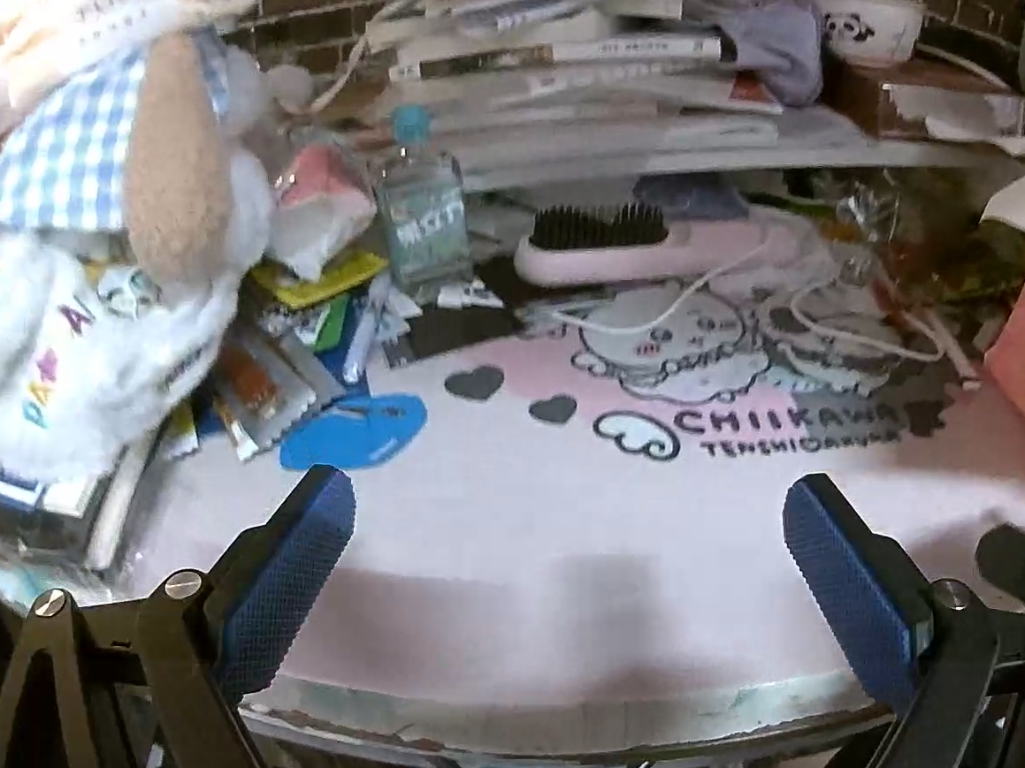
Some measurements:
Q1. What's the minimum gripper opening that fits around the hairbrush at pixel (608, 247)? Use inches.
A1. I'd estimate 1.8 in.

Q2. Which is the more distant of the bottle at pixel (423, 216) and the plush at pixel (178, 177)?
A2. The bottle sits farther back.

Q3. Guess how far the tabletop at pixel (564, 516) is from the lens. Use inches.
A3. That's 8.0 in.

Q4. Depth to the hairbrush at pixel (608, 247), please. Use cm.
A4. Depth: 32.4 cm.

